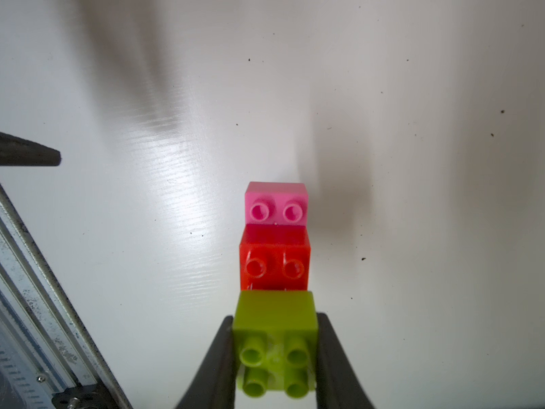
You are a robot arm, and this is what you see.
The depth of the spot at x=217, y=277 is 24.3 cm.
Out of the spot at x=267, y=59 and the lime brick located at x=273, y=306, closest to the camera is the lime brick located at x=273, y=306.
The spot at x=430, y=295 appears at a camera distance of 25.5 cm.
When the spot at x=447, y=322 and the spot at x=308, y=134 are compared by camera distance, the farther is the spot at x=447, y=322.
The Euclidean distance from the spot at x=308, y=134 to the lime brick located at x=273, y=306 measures 14.4 cm.
